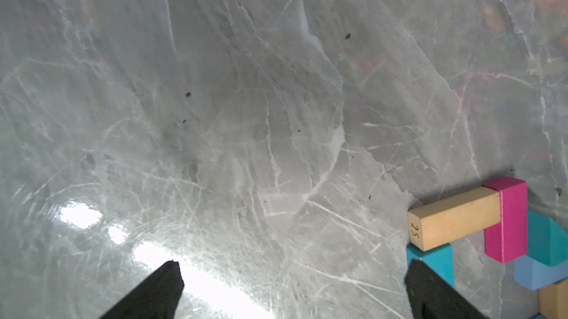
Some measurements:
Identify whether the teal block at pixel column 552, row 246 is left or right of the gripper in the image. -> Right.
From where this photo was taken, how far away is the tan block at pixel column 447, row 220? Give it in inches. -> 6.9 in, roughly.
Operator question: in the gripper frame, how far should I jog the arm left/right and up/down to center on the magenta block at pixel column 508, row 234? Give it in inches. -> Move the gripper 6.6 in to the right and 2.6 in down.
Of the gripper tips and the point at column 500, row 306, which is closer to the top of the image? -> The gripper tips are nearer the top of the image than the point at column 500, row 306.
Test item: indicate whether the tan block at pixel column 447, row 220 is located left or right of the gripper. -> Should be right.
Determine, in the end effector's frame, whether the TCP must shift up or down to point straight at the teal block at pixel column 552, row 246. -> For pointing at the teal block at pixel column 552, row 246, the required vertical shift in the end effector's frame is down.
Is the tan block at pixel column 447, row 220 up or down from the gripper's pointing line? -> For pointing at the tan block at pixel column 447, row 220, the required vertical shift in the tool frame is down.
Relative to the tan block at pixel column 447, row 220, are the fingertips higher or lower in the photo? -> The fingertips are lower in the photo.
